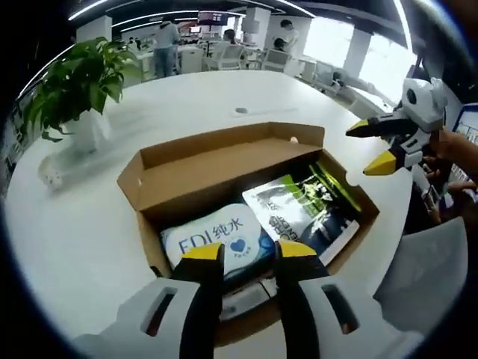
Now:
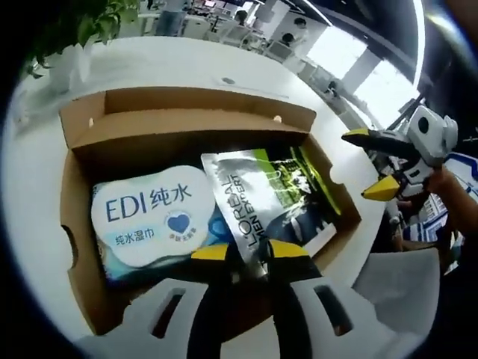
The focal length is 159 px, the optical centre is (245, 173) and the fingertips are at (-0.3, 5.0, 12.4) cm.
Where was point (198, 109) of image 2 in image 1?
[225, 148]
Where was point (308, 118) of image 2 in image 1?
[318, 135]
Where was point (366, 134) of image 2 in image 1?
[366, 125]
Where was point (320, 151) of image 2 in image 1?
[334, 161]
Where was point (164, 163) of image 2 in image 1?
[216, 205]
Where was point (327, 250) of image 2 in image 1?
[352, 243]
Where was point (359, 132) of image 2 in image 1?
[360, 124]
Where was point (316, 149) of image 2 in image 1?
[330, 161]
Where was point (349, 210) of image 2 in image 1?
[367, 206]
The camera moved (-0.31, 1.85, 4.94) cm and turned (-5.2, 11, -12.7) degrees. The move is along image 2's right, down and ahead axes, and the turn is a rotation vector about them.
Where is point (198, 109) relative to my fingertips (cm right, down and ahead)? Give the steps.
In image 1: (225, 148)
Lens distortion: too large to triangulate
Depth by eye: about 25.9 cm
Right of the camera: about -8.4 cm
Down from the camera: about -11.4 cm
Offset = (right, down, depth) - fingertips = (-8.4, -11.4, 25.9) - (-0.3, 5.0, 12.4) = (-8.1, -16.4, 13.5) cm
Between the fingers? no
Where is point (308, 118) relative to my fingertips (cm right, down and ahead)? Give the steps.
In image 1: (318, 135)
Lens distortion: too large to triangulate
Depth by eye: about 22.7 cm
Right of the camera: about 9.9 cm
Down from the camera: about -8.7 cm
Offset = (right, down, depth) - fingertips = (9.9, -8.7, 22.7) - (-0.3, 5.0, 12.4) = (10.2, -13.7, 10.3) cm
Between the fingers? no
